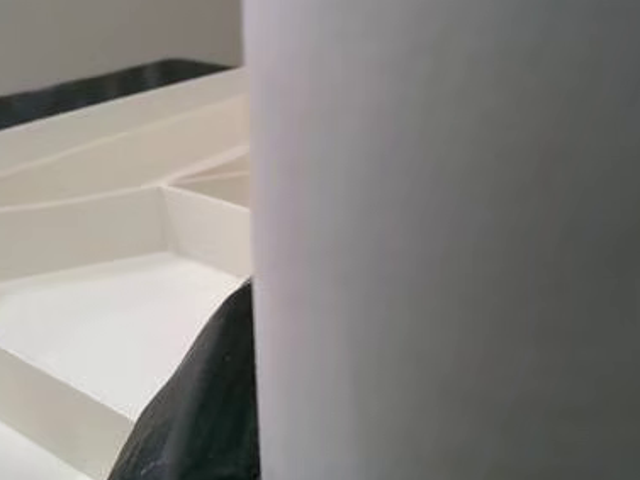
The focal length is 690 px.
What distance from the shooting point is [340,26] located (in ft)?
0.154

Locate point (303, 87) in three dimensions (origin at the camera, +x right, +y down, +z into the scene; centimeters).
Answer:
(-0.1, -1.1, 5.0)

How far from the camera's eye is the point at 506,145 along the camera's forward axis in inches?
1.72

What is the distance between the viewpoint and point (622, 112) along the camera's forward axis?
0.041 metres

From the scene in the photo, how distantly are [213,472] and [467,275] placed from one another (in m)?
0.029

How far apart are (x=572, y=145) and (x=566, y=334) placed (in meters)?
0.014

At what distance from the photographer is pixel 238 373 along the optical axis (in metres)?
0.069

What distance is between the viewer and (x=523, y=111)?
0.140ft

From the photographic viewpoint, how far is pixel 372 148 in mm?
48

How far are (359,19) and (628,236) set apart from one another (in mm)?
23

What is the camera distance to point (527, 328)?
0.047 meters

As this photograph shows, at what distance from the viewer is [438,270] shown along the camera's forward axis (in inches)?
1.89

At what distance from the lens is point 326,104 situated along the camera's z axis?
0.162ft

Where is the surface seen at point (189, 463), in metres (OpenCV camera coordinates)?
(-0.011, 0.019, 0.061)

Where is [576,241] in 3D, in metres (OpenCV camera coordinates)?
(0.017, 0.000, 0.045)
